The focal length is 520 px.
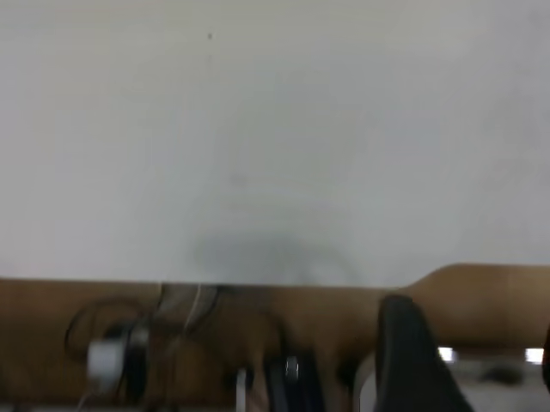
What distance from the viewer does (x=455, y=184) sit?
486mm

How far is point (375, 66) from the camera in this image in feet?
1.62

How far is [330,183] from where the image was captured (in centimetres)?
49.2

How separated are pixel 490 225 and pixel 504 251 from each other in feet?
0.09

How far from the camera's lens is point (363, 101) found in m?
0.49

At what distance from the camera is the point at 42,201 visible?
1.656ft

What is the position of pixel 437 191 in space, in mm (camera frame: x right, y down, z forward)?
(145, -19, 487)

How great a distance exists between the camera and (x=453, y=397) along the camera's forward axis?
8.3cm

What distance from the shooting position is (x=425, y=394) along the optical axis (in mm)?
83

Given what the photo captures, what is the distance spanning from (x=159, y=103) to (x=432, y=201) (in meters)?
0.27

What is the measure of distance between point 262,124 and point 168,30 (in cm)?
12.8

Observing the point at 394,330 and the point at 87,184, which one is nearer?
the point at 394,330

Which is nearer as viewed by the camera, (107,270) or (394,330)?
(394,330)

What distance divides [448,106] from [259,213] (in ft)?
0.66

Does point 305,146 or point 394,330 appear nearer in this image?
point 394,330

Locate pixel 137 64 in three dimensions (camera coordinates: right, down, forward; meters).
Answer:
(-0.137, -0.141, 0.504)

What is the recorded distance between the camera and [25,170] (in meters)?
0.51

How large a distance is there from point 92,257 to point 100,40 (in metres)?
0.21

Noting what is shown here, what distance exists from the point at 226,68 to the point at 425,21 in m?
0.19

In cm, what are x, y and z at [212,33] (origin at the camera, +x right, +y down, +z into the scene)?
(-6.4, -17.0, 50.1)

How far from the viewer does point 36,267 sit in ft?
1.65
